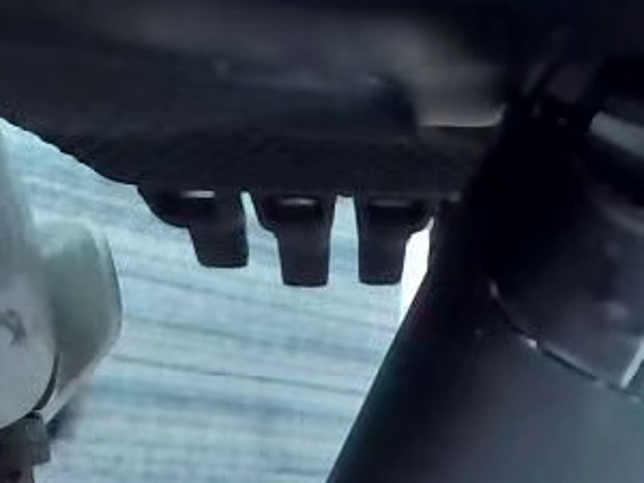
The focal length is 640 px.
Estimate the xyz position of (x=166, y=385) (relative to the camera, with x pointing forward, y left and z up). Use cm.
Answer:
(47.8, 11.5, -10.6)

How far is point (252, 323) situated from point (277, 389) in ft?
0.19

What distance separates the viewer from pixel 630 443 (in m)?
0.05

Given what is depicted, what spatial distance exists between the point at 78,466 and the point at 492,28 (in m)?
0.46

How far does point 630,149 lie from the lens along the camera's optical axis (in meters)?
0.05

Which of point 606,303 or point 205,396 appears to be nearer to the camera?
point 606,303

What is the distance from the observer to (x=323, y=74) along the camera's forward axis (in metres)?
0.05

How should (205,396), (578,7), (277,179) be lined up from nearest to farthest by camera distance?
(578,7) → (277,179) → (205,396)

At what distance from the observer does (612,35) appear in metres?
0.05

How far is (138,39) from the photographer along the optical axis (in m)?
0.05

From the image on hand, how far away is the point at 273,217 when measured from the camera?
0.15 meters

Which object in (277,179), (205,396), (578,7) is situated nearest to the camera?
(578,7)

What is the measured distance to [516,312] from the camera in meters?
0.05

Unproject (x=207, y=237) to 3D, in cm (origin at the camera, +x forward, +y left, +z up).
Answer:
(15.9, 2.7, 0.0)

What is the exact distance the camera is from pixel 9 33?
5.3cm

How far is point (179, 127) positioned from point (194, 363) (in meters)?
0.45

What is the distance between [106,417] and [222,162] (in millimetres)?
419

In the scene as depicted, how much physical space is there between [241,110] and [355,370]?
1.632 feet

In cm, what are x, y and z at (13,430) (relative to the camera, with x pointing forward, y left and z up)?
(12.4, 5.8, -3.6)

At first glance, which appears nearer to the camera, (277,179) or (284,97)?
(284,97)

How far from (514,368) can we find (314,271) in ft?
0.42

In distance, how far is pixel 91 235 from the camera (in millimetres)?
171

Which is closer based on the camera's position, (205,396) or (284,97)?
(284,97)
